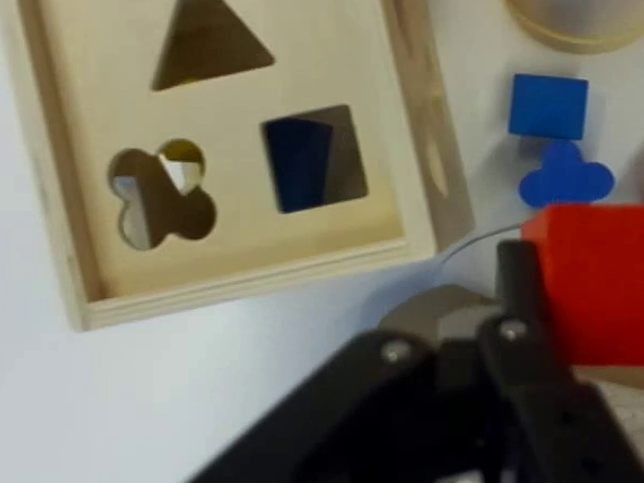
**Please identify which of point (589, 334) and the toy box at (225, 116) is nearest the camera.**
That's point (589, 334).

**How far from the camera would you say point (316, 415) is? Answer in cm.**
About 10.7 centimetres from the camera.

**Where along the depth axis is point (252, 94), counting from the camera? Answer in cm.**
29.6 centimetres or so.

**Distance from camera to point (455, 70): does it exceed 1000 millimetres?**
Nope.

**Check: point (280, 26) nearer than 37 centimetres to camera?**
Yep.

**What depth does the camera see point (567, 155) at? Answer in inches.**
Roughly 13.9 inches.

